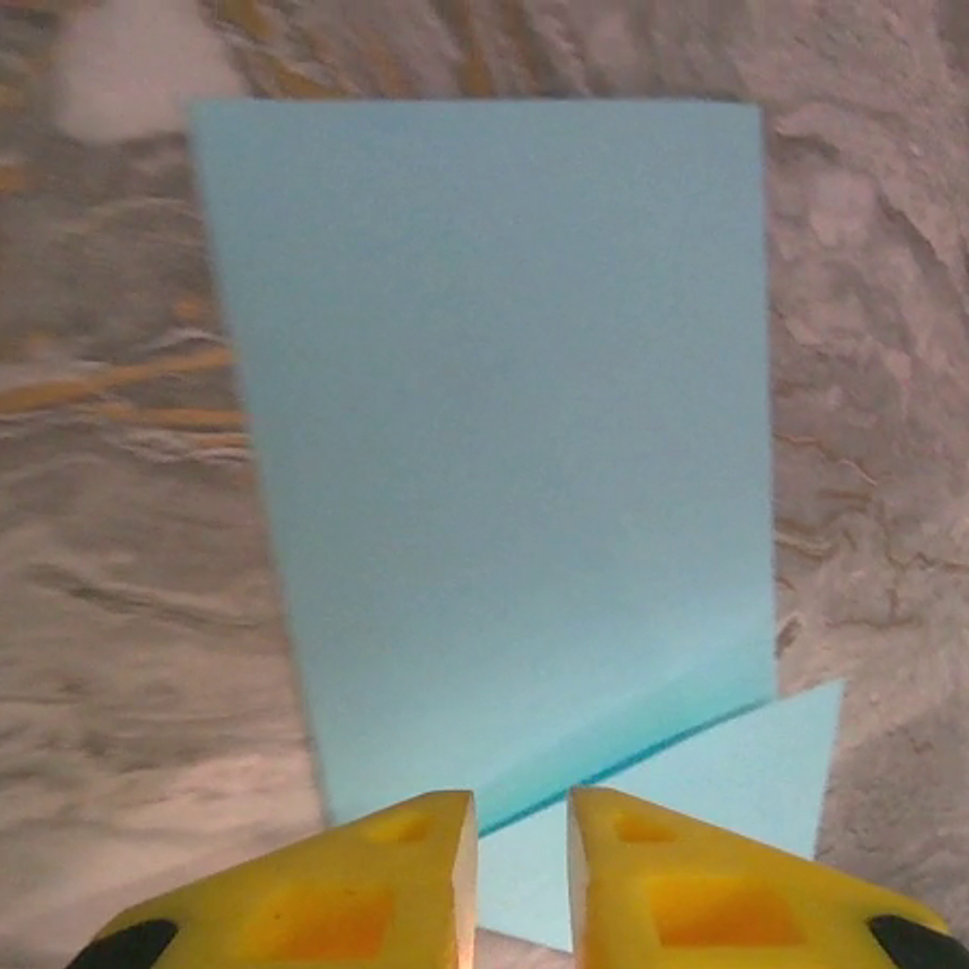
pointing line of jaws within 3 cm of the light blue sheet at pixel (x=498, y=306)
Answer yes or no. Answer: no
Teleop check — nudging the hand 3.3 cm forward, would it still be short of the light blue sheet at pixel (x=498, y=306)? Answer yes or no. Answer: yes
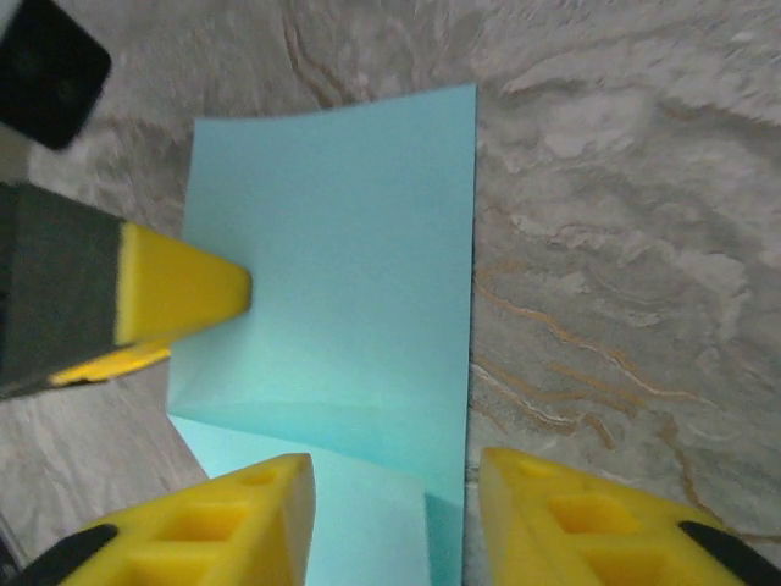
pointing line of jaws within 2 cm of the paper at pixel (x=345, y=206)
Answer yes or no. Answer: no
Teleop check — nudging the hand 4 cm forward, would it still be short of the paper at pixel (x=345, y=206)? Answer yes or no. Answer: yes
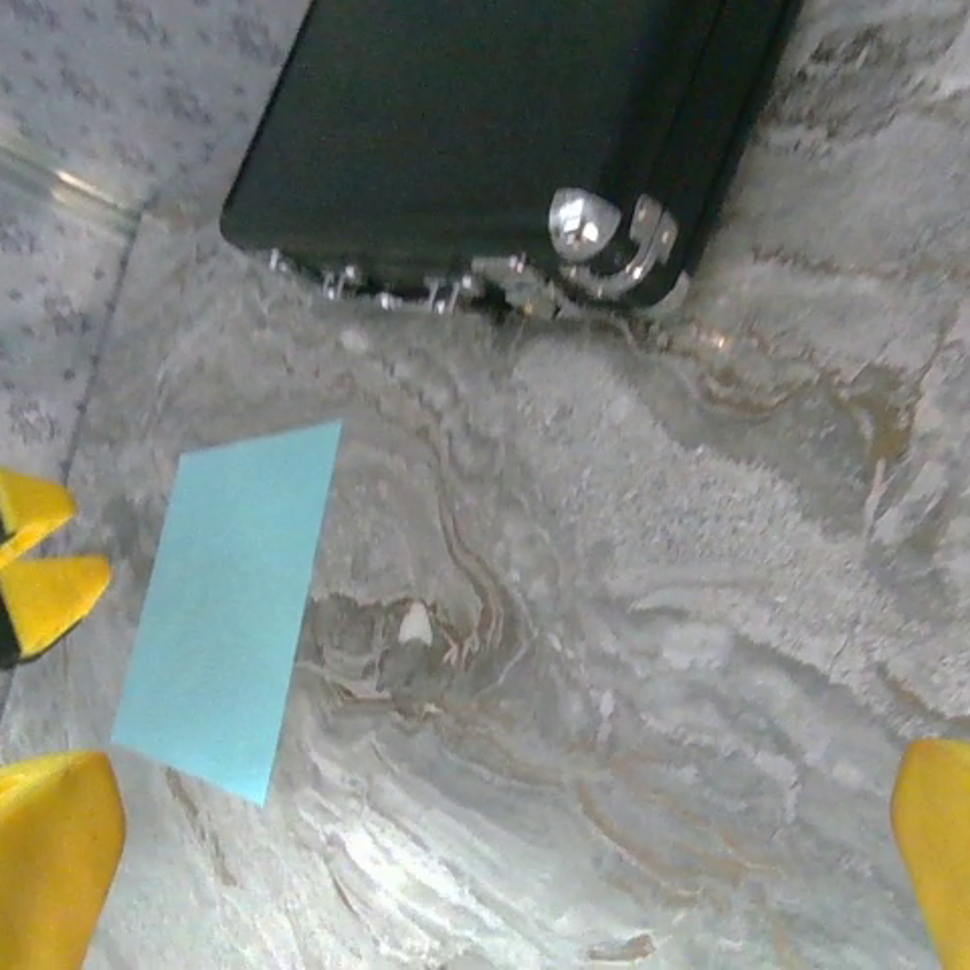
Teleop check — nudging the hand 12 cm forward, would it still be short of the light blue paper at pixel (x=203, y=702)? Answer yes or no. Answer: yes
